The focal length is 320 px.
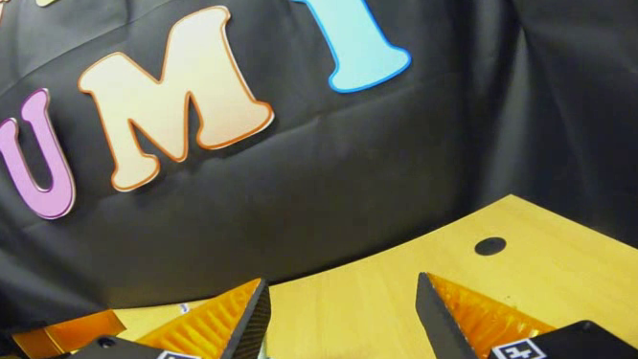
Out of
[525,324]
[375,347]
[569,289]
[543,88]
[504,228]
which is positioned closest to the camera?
[525,324]

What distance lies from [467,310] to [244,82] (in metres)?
0.548

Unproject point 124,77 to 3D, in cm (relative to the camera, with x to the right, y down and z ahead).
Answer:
(-40.5, -22.3, 50.4)

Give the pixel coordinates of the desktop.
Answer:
(586, 275)

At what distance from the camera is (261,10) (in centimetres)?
51.7

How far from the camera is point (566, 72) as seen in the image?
0.442 m

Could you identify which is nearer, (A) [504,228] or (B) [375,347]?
(B) [375,347]

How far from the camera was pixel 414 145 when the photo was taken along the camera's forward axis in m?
0.551

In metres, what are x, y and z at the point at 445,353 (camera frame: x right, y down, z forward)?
(0.046, 0.078, 0.093)

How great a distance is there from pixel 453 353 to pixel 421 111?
20.52 inches

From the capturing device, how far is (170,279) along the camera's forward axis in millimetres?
603

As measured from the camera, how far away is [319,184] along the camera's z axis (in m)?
0.566

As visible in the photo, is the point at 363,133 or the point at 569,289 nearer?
the point at 569,289

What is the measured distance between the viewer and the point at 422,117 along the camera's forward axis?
0.540 metres

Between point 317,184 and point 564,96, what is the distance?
57.0 cm

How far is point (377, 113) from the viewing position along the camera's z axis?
54.1 centimetres

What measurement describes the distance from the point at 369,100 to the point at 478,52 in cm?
26.1

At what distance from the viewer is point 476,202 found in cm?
57.9
